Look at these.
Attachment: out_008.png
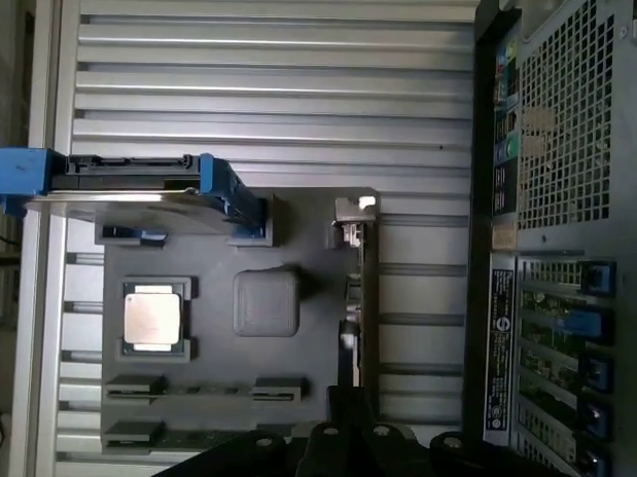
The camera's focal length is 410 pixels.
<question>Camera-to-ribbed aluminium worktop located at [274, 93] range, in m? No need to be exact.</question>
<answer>0.33m</answer>
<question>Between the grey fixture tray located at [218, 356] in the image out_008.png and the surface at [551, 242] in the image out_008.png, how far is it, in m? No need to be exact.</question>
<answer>0.24m</answer>
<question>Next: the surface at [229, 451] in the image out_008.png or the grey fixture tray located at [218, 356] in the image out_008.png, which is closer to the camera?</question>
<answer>the surface at [229, 451] in the image out_008.png</answer>
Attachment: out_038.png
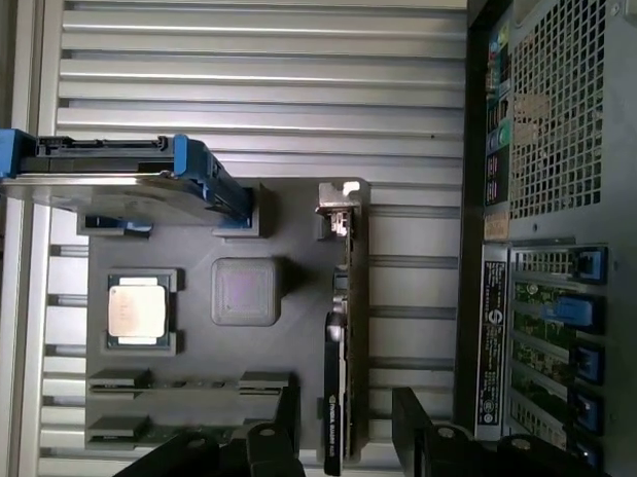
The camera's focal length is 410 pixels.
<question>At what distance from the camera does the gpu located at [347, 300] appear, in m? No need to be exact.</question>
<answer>0.24m</answer>
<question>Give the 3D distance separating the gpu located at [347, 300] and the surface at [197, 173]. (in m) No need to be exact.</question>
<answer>0.12m</answer>
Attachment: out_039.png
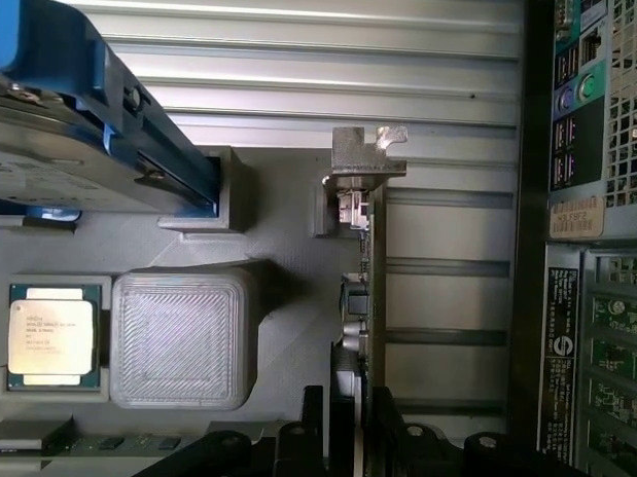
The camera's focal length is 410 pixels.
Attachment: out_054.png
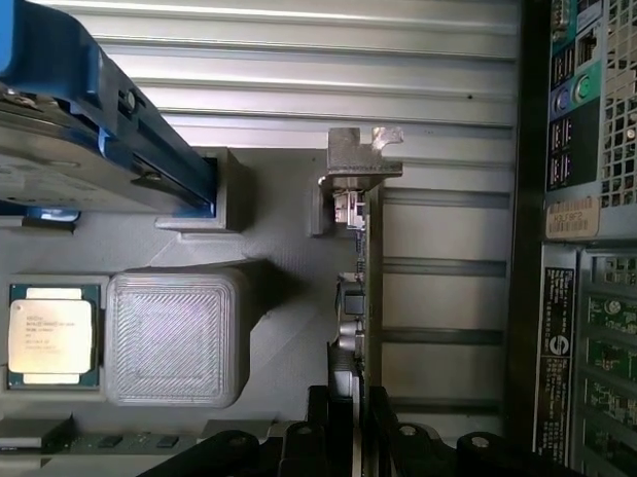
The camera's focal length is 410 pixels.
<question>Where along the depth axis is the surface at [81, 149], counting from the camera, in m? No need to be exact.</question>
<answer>0.10m</answer>
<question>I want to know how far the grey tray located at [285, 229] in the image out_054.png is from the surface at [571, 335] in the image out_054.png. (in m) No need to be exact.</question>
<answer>0.16m</answer>
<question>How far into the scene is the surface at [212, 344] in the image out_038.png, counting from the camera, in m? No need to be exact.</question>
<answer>0.31m</answer>
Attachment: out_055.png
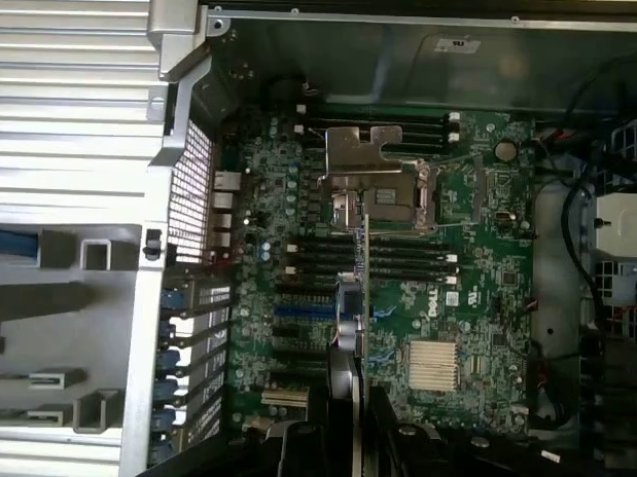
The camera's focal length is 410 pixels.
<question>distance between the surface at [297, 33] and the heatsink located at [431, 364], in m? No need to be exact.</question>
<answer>0.30m</answer>
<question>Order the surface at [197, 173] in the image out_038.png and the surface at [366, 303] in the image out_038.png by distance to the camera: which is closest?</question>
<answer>the surface at [197, 173] in the image out_038.png</answer>
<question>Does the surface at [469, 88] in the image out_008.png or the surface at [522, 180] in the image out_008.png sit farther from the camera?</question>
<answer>the surface at [469, 88] in the image out_008.png</answer>
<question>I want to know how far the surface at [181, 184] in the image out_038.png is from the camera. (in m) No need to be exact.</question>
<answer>0.18m</answer>
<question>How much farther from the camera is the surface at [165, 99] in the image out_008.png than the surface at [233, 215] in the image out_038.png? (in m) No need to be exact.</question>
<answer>0.07m</answer>
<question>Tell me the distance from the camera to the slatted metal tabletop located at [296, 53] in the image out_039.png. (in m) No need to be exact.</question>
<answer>0.23m</answer>
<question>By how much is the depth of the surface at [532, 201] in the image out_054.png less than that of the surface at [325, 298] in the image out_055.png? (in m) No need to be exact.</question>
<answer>0.18m</answer>
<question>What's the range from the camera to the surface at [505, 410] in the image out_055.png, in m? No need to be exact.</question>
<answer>0.37m</answer>
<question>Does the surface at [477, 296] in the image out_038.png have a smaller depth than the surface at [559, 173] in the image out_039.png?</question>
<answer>no</answer>
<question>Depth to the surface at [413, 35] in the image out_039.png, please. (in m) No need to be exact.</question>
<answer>0.23m</answer>
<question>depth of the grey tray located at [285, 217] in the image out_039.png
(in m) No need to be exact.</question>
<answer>0.22m</answer>
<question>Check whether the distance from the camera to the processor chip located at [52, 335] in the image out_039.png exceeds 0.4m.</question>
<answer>no</answer>
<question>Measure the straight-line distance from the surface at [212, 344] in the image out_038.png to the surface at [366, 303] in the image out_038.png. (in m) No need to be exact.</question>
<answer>0.12m</answer>
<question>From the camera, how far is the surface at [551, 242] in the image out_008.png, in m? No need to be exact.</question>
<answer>0.22m</answer>
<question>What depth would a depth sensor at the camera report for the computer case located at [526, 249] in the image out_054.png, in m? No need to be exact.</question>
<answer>0.21m</answer>
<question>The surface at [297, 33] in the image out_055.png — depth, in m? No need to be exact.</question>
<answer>0.28m</answer>
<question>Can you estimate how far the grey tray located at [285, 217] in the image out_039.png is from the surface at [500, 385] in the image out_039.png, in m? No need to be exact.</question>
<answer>0.15m</answer>
